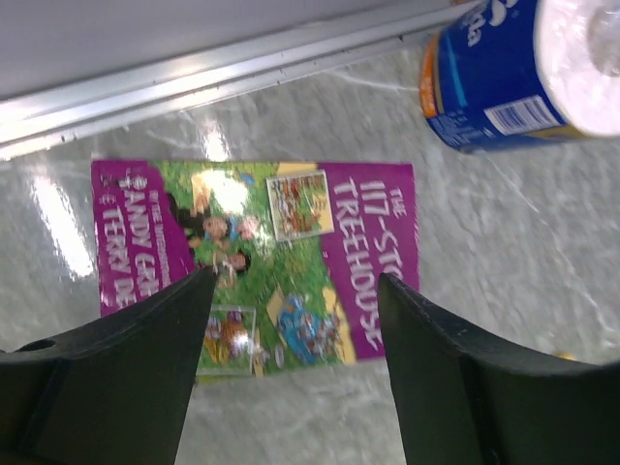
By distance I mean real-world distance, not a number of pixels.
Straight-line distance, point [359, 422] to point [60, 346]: 27.3 cm.
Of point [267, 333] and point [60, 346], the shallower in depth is point [60, 346].
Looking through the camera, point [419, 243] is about 29.7 cm away.
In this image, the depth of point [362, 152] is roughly 27.3 cm.
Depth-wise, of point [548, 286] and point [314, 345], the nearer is point [314, 345].
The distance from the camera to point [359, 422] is 29.8 cm.
